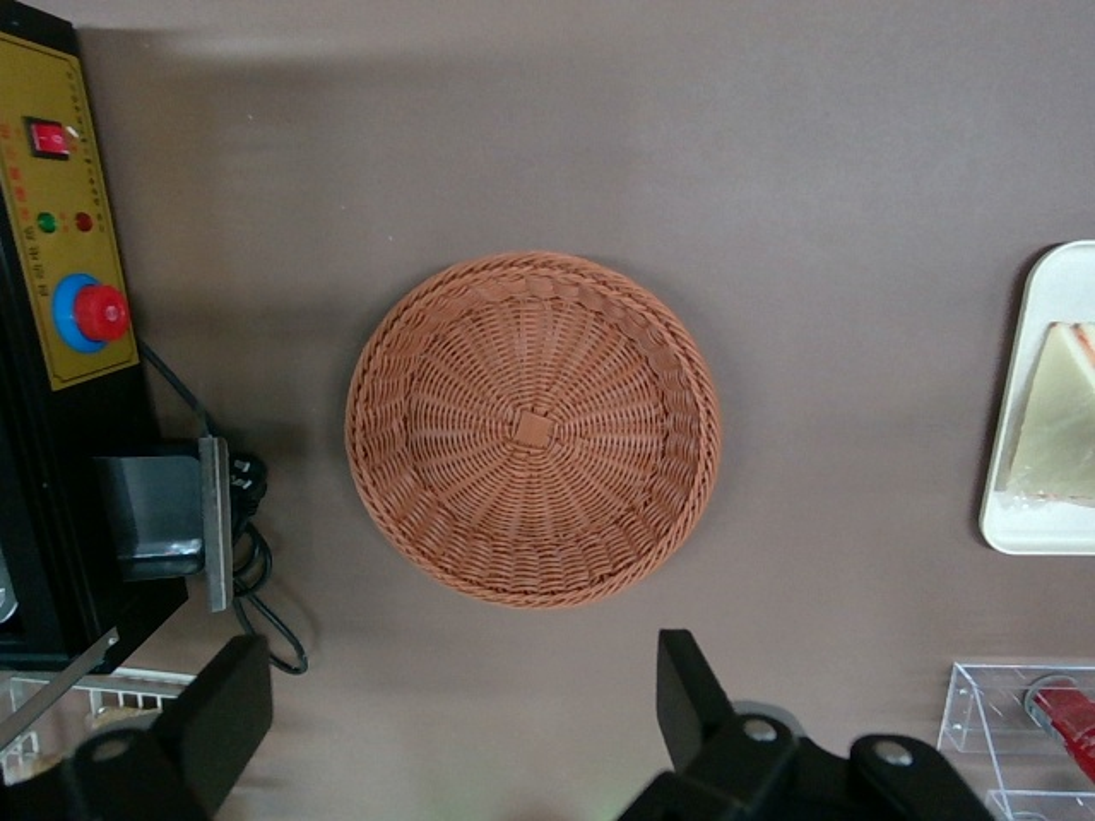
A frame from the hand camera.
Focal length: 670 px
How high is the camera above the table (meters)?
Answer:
0.544
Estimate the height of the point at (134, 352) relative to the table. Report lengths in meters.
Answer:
0.017
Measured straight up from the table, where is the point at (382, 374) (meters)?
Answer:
0.039
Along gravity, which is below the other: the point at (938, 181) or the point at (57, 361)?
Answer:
point at (938, 181)
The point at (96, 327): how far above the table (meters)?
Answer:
0.069
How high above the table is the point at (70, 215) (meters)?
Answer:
0.056
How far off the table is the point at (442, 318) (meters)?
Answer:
0.023
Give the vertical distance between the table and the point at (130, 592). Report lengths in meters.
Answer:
0.084
